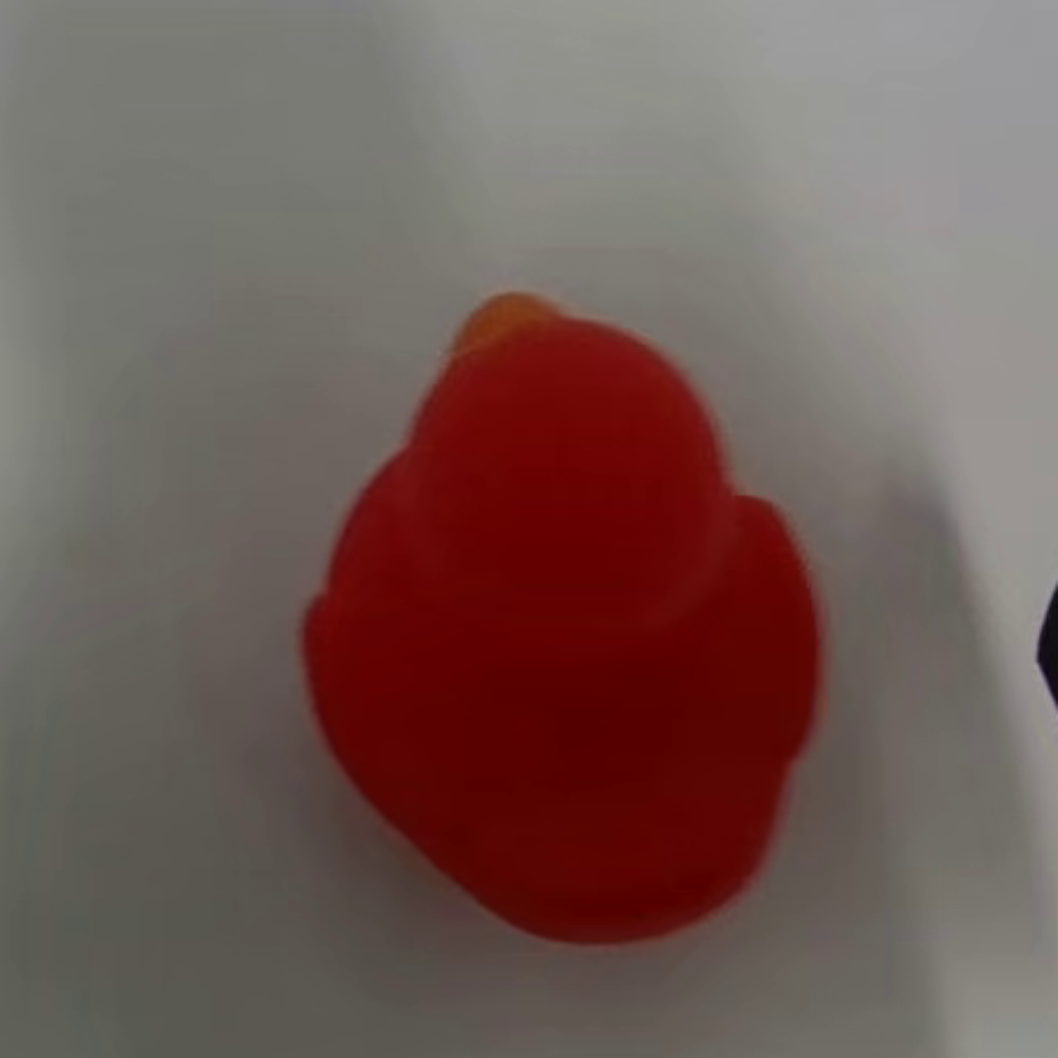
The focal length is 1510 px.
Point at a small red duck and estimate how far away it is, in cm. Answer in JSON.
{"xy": [561, 638], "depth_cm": 11.6}
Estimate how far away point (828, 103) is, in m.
0.168
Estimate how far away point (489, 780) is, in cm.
12.4
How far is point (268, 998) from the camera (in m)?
0.144
